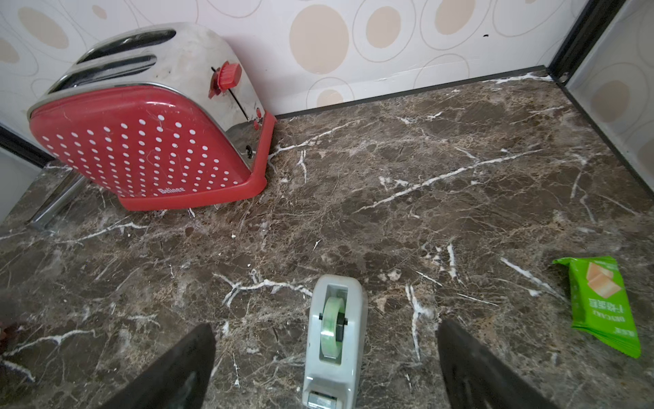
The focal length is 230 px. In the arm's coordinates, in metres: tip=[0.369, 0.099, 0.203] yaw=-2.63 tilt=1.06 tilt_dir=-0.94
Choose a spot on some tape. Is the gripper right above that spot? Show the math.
Tape: pixel (337, 340)
Spot straight below the gripper: (360, 351)
Offset right in the image: about -0.021 m
Offset up in the image: about 0.008 m
Image right, in the arm's axes = (cos(yaw), sin(yaw)) = (cos(-2.63), sin(-2.63)) = (-0.872, -0.490)
Image up, in the arm's axes = (-sin(yaw), cos(yaw)) = (0.490, -0.872)
Move = offset right * image right + offset up * image up = -0.021 * (-0.872, -0.490) + 0.008 * (0.490, -0.872) = (0.022, 0.003) m
New position = tip + move = (0.369, 0.099) + (0.022, 0.003) = (0.391, 0.102) m
Distance to move = sqrt(0.022^2 + 0.003^2) = 0.022 m
Lined up (within 0.02 m)? 0.022 >= 0.02, so no
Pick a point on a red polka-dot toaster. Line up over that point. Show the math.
Red polka-dot toaster: pixel (141, 148)
Spot straight below the gripper: (360, 351)
Offset right in the image: about -0.250 m
Offset up in the image: about 0.200 m
Image right, in the arm's axes = (cos(yaw), sin(yaw)) = (cos(-2.63), sin(-2.63)) = (-0.872, -0.490)
Image up, in the arm's axes = (-sin(yaw), cos(yaw)) = (0.490, -0.872)
Move = offset right * image right + offset up * image up = -0.250 * (-0.872, -0.490) + 0.200 * (0.490, -0.872) = (0.316, -0.052) m
New position = tip + move = (0.369, 0.099) + (0.316, -0.052) = (0.685, 0.047) m
Distance to move = sqrt(0.316^2 + (-0.052)^2) = 0.320 m
Lined up already (within 0.02 m)? 0.320 >= 0.02, so no
